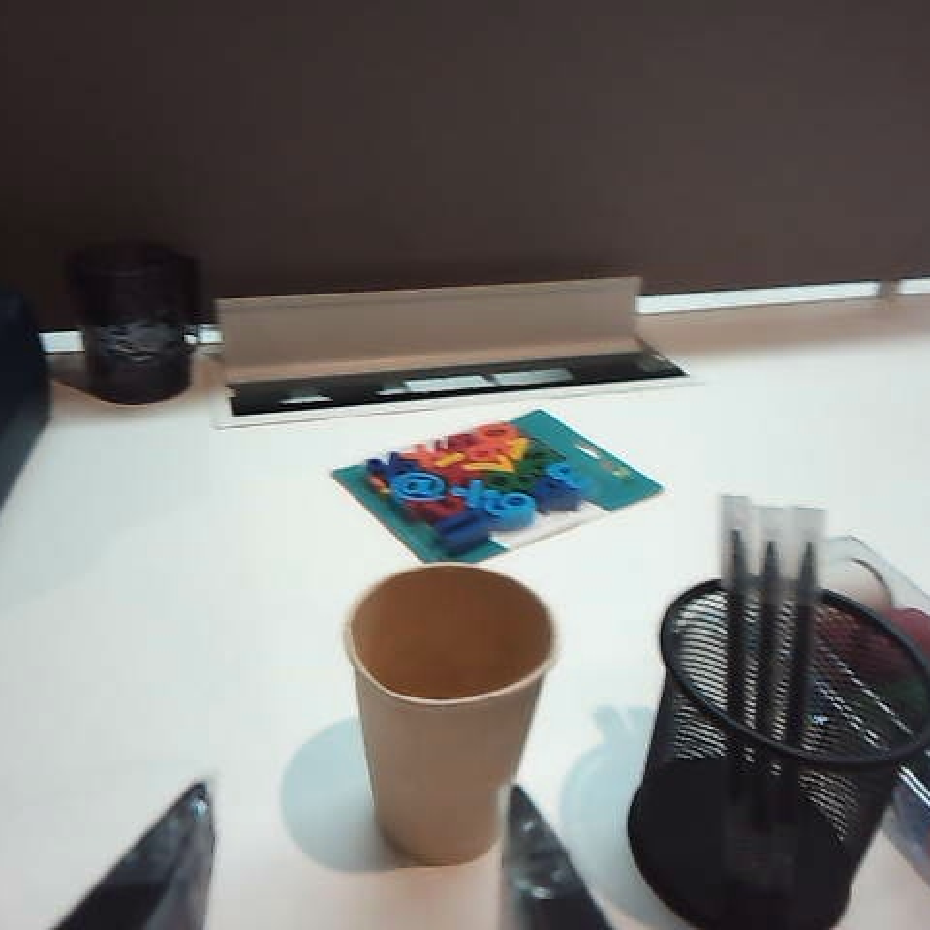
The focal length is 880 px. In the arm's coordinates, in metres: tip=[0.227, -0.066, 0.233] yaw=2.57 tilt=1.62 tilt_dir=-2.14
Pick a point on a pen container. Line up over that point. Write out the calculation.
Pen container: at (781, 744)
Where the gripper would land: below the image
Offset right in the image ≈ 0.109 m
Offset up in the image ≈ 0.132 m
Image right, in the arm's axes = (cos(yaw), sin(yaw)) = (cos(2.57), sin(2.57)) = (-0.841, 0.541)
Image up, in the arm's axes = (-sin(yaw), cos(yaw)) = (-0.541, -0.841)
Move = offset right × image right + offset up × image up = 0.109 × (-0.841, 0.541) + 0.132 × (-0.541, -0.841) = (-0.163, -0.052) m
New position = tip + move = (0.227, -0.066) + (-0.163, -0.052) = (0.064, -0.118) m
Length of the move = √((-0.163)² + (-0.052)²) = 0.171 m
Lined up before moving (within 0.02 m)? 0.171 ≥ 0.02, so no
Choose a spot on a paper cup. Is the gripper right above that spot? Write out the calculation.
Paper cup: at (450, 644)
Where the gripper would land: below the image
Offset right in the image ≈ 0.010 m
Offset up in the image ≈ 0.215 m
Image right, in the arm's axes = (cos(yaw), sin(yaw)) = (cos(2.57), sin(2.57)) = (-0.841, 0.541)
Image up, in the arm's axes = (-sin(yaw), cos(yaw)) = (-0.541, -0.841)
Move = offset right × image right + offset up × image up = 0.010 × (-0.841, 0.541) + 0.215 × (-0.541, -0.841) = (-0.125, -0.175) m
New position = tip + move = (0.227, -0.066) + (-0.125, -0.175) = (0.102, -0.241) m
Length of the move = √((-0.125)² + (-0.175)²) = 0.215 m
Lined up (within 0.02 m)? 0.215 ≥ 0.02, so no
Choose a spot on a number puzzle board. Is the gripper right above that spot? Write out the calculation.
Number puzzle board: at (475, 495)
Where the gripper would land: below the image
Offset right in the image ≈ 0.026 m
Offset up in the image ≈ 0.405 m
Image right, in the arm's axes = (cos(yaw), sin(yaw)) = (cos(2.57), sin(2.57)) = (-0.841, 0.541)
Image up, in the arm's axes = (-sin(yaw), cos(yaw)) = (-0.541, -0.841)
Move = offset right × image right + offset up × image up = 0.026 × (-0.841, 0.541) + 0.405 × (-0.541, -0.841) = (-0.241, -0.327) m
New position = tip + move = (0.227, -0.066) + (-0.241, -0.327) = (-0.014, -0.393) m
Length of the move = √((-0.241)² + (-0.327)²) = 0.406 m
Lined up (within 0.02 m)? 0.406 ≥ 0.02, so no
